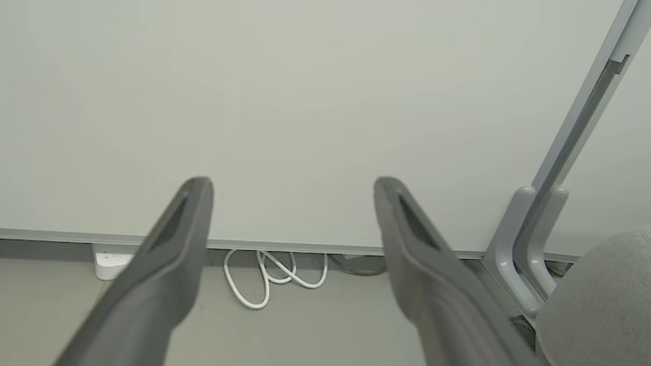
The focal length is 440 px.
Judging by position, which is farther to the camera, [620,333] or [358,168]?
[358,168]

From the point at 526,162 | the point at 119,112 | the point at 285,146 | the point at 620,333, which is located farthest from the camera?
the point at 526,162

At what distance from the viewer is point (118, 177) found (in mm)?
658

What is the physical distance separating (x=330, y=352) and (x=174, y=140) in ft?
1.372

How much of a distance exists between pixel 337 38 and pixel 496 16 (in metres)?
0.238

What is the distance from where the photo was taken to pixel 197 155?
66.4 cm

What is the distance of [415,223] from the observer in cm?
8.8

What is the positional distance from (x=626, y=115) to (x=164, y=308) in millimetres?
918

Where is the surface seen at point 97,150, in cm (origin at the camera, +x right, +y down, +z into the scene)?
(-33.9, -4.8, 62.9)

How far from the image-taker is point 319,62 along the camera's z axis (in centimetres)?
62.1

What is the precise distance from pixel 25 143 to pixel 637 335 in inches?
32.77

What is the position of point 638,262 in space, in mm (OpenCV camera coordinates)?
(385, 98, 549)

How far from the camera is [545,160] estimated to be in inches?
31.59

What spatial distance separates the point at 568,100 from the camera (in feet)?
2.426

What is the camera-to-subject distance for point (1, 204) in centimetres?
64.6

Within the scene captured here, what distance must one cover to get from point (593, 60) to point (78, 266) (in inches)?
36.72

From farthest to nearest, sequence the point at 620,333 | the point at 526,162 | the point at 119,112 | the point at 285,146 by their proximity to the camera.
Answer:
1. the point at 526,162
2. the point at 285,146
3. the point at 119,112
4. the point at 620,333

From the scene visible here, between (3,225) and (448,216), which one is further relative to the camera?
(448,216)

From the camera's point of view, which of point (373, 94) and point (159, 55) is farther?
point (373, 94)

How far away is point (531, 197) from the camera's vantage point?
32.89 inches

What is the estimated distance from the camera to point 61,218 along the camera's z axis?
26.75 inches

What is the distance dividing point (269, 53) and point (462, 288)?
57.4 centimetres

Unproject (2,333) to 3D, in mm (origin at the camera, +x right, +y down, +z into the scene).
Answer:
(-468, 219, 609)
